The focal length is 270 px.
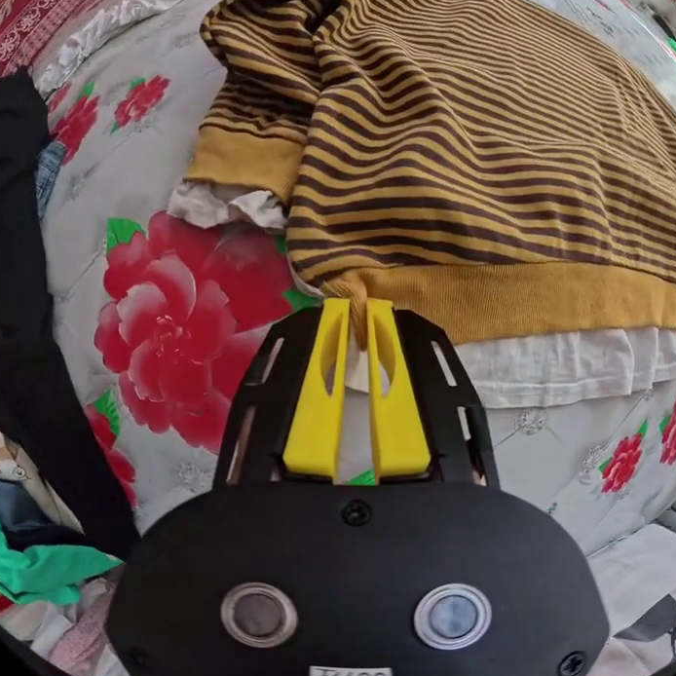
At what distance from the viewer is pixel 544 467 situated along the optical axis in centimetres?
17.8

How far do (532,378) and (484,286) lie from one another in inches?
3.15

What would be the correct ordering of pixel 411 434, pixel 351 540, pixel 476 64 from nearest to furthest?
pixel 351 540 → pixel 411 434 → pixel 476 64

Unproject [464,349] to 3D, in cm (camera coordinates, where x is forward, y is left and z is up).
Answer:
(17.7, -8.7, -0.9)

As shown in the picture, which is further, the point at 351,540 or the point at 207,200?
the point at 207,200

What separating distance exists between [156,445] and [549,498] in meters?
0.355

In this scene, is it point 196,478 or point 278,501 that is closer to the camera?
point 278,501

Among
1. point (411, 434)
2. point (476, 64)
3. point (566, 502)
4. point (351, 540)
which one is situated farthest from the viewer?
point (566, 502)

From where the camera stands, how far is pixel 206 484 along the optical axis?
204 mm

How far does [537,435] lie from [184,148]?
0.387 meters

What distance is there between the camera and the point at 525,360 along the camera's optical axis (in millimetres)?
168

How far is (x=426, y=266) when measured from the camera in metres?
0.167

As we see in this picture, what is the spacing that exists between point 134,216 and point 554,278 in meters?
0.354

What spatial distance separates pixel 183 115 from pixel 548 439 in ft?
1.446

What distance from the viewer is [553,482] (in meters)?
0.181

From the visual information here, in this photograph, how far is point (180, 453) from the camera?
20.4 cm

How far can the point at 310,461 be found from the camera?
6.6 cm

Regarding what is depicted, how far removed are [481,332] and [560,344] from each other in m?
0.071

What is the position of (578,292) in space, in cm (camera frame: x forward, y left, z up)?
(15.9, -18.7, 2.9)

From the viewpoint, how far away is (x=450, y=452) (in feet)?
0.212

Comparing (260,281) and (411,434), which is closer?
(411,434)

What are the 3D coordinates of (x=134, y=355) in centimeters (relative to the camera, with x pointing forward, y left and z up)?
(19.9, 17.4, -2.0)

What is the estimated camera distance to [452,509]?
0.162 ft
